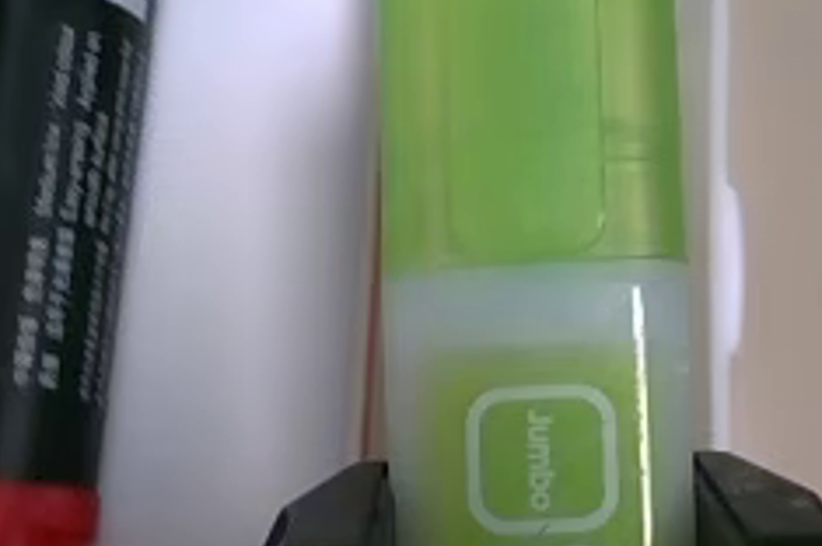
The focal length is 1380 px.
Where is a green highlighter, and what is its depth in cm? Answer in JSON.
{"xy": [533, 180], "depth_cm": 10.8}
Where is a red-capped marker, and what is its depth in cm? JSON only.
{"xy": [5, 505], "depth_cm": 13.6}
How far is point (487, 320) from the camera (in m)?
0.11
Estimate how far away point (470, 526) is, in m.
0.11
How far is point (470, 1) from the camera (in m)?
0.11
